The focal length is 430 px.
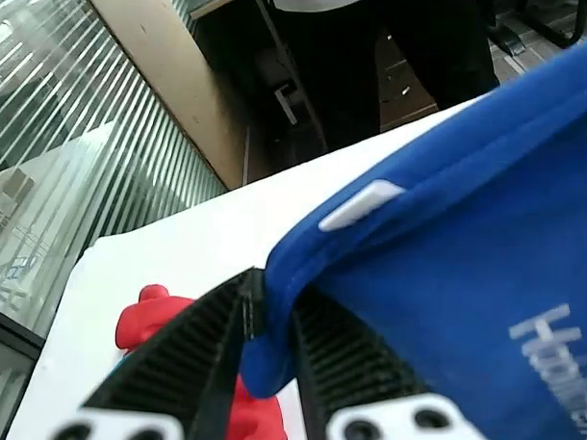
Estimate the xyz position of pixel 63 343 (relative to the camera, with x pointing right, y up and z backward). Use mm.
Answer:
(-311, -166, -588)

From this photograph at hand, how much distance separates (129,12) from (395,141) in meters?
0.997

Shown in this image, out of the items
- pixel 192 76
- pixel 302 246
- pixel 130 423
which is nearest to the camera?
pixel 130 423

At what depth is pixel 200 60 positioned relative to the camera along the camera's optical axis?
1628mm

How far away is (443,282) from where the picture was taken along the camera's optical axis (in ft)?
0.425

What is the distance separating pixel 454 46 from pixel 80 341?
0.960 meters

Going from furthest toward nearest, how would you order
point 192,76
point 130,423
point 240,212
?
point 192,76 > point 240,212 > point 130,423

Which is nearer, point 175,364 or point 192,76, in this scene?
point 175,364

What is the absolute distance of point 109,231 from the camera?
89.4 cm

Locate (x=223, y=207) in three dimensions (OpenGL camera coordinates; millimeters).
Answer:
(-104, 19, -646)

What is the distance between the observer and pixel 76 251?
79.5 cm

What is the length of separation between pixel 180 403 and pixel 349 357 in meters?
0.036

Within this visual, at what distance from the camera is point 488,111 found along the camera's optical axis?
0.329 ft

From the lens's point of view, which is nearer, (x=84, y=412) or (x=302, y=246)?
(x=84, y=412)

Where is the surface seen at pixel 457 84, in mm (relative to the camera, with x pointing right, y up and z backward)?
(406, 336, -1082)

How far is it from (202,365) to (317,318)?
3.3cm

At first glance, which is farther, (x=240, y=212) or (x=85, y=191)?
(x=85, y=191)

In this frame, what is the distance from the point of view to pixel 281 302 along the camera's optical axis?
119 mm

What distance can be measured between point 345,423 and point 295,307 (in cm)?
4.7

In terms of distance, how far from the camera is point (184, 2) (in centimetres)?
166.5

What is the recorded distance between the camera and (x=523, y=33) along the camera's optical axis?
1832 millimetres

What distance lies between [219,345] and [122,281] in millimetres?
577

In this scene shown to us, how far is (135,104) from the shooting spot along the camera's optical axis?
3.737 ft
